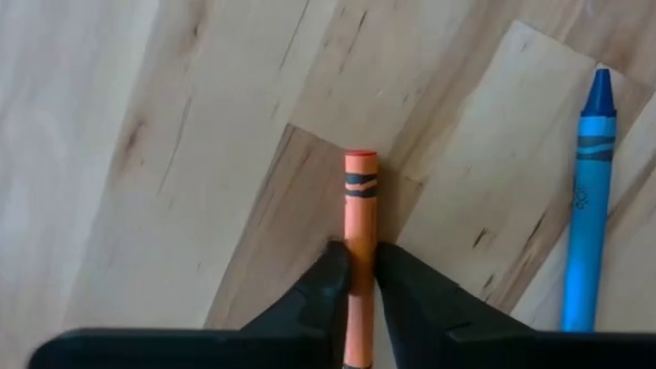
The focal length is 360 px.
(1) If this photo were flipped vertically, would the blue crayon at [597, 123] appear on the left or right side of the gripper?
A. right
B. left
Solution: A
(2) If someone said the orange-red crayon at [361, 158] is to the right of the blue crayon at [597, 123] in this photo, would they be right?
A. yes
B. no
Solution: B
